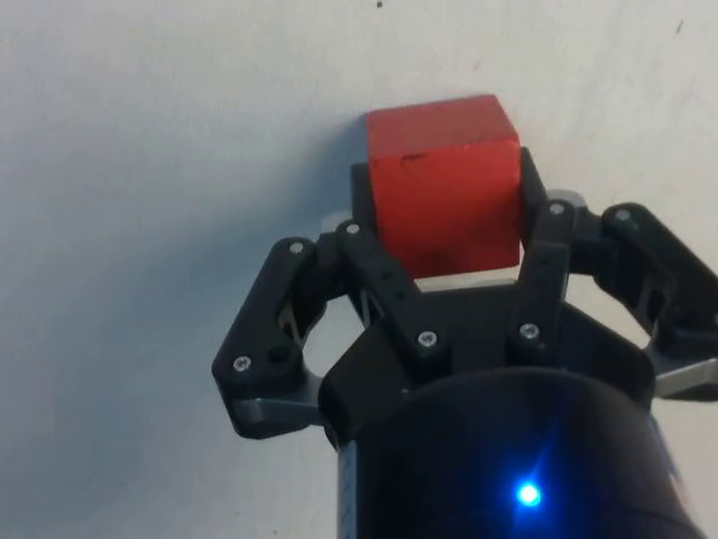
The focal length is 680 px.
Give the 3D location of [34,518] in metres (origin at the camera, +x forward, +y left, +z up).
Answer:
(0.368, 0.175, -0.127)

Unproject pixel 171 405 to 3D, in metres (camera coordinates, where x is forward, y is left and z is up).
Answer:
(0.336, 0.093, -0.061)

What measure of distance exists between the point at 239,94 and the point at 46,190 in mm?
87

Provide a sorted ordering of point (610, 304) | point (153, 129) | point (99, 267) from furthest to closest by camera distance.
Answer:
1. point (610, 304)
2. point (99, 267)
3. point (153, 129)

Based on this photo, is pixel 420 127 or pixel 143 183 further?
pixel 143 183

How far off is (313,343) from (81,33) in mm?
161

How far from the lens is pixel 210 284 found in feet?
0.991

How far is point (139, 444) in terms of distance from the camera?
1.138 feet

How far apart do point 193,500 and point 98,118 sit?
211mm

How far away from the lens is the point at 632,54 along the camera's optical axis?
0.868 feet

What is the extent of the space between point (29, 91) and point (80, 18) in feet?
0.113

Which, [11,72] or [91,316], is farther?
[91,316]

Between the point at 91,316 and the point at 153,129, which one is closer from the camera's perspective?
the point at 153,129

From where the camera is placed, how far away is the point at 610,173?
29.0 centimetres

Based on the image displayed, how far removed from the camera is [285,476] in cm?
36.7

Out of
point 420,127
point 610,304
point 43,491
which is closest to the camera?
point 420,127

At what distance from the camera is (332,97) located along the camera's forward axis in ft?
0.865

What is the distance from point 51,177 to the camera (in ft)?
0.891

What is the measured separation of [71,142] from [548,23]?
0.611ft

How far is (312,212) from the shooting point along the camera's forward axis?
0.288 m

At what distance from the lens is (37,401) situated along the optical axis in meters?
0.328

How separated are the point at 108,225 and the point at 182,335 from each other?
61mm

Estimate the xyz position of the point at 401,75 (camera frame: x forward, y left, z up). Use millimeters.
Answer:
(262, -15, 79)
